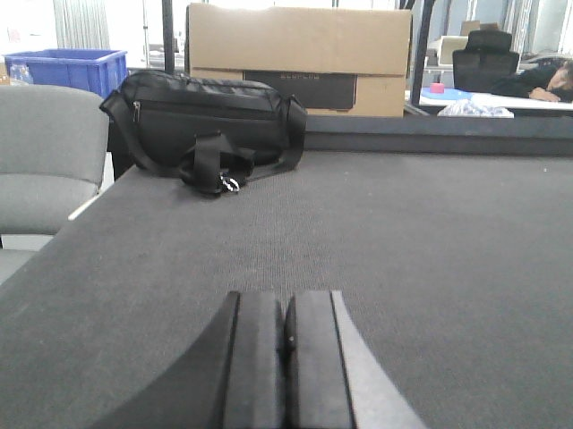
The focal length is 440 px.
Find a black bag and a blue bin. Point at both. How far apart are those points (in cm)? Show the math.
Black bag: pixel (200, 126), depth ~ 76.2 cm
Blue bin: pixel (68, 68), depth ~ 136.0 cm
Gap in the image plane ~ 56.9 cm
Depth gap = 136.0 - 76.2 = 59.8 cm
Distance = sqrt(gap in the image plane**2 + depth gap**2) = sqrt(56.9**2 + 59.8**2) = 82.5 cm
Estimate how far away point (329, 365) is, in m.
0.082
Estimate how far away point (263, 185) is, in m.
0.707
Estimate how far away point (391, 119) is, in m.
0.904
